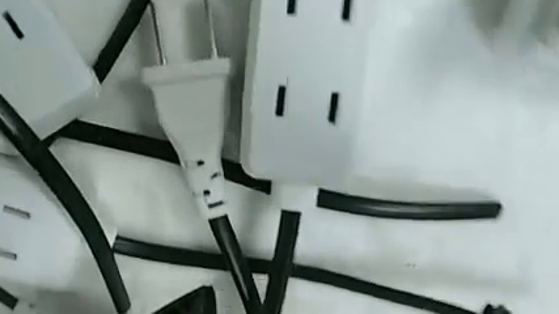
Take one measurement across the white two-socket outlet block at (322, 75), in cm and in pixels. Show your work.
Actual span ≈ 2.7 cm
Edges: (246, 68), (366, 79)
Span in the image = sqrt((366 - 246)^2 + (79 - 68)^2) = 121 px
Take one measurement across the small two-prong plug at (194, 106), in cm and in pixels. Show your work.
Actual span ≈ 1.7 cm
Edges: (156, 105), (227, 108)
Span in the image = sqrt((227 - 156)^2 + (108 - 105)^2) = 71 px
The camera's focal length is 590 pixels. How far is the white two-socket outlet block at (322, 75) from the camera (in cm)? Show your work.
Depth = focal length * actual span / span in the image = 590 * 2.7 / 121 = 13.2 cm
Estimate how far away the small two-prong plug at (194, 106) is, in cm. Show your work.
Depth = focal length * actual span / span in the image = 590 * 1.7 / 71 = 14.1 cm
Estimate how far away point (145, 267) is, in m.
0.17
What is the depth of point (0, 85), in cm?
12.7
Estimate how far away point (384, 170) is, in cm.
15.7
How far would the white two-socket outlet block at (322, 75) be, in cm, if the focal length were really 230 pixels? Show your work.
Depth = focal length * actual span / span in the image = 230 * 2.7 / 121 = 5.1 cm
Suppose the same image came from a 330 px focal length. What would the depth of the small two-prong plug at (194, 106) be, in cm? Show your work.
Depth = focal length * actual span / span in the image = 330 * 1.7 / 71 = 7.9 cm
